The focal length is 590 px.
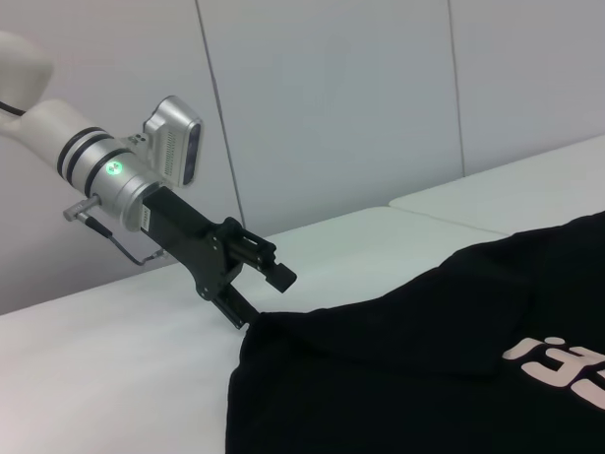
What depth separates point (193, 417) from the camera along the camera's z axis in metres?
0.426

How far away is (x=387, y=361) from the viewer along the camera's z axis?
0.429 m

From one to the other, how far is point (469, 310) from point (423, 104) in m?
0.542

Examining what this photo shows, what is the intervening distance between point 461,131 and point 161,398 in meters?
0.707

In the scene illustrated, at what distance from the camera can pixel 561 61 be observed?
1023 mm

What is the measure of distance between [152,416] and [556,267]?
370mm

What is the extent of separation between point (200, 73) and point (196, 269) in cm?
40.6

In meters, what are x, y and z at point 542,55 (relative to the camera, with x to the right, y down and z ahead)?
(0.403, -0.288, 1.007)

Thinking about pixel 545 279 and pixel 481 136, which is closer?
pixel 545 279

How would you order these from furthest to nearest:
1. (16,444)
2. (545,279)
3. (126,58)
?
1. (126,58)
2. (545,279)
3. (16,444)

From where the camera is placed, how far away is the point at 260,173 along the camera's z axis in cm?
87.6

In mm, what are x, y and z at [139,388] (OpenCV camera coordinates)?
(-130, 129, 480)

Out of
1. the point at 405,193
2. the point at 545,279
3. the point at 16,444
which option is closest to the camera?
the point at 16,444

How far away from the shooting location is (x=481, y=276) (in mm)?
529

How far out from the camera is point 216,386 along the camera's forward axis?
460 millimetres

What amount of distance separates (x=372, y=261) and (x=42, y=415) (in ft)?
1.178

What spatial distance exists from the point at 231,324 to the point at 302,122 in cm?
40.8

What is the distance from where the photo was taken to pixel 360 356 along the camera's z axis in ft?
1.453

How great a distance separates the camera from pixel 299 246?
2.514 feet

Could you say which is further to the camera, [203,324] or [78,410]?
[203,324]

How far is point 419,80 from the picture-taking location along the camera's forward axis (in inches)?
36.97

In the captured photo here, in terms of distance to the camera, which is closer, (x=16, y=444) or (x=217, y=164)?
(x=16, y=444)

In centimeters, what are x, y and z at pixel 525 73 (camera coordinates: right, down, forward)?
(37.4, -25.7, 100.4)
